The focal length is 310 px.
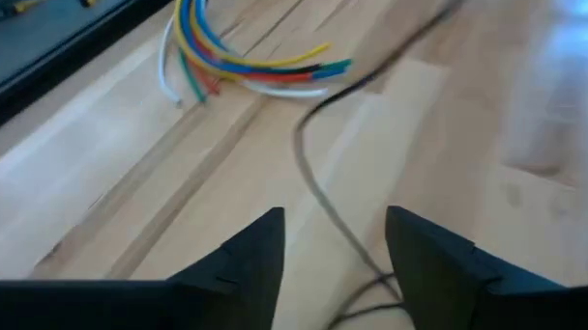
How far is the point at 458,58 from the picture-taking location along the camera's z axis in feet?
0.861

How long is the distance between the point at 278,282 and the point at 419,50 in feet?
0.835

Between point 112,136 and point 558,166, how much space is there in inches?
12.46

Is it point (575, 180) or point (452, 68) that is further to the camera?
point (452, 68)

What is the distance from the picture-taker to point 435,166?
20.3 centimetres

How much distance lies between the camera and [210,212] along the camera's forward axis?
0.200m

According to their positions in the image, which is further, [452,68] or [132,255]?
[452,68]

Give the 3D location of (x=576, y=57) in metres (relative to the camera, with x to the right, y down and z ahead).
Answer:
(0.230, -0.088, 0.249)

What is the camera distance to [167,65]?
0.296m

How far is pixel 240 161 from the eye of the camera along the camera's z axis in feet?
0.725

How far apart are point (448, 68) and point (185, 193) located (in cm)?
22.7

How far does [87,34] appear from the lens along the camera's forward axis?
0.308m

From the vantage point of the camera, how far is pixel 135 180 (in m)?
0.220

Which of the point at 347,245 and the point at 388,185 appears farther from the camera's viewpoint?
the point at 388,185

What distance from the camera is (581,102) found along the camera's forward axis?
0.727 ft

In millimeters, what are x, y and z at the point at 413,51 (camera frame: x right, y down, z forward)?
(105, -100, 273)

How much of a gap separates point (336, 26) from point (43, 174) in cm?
27.7
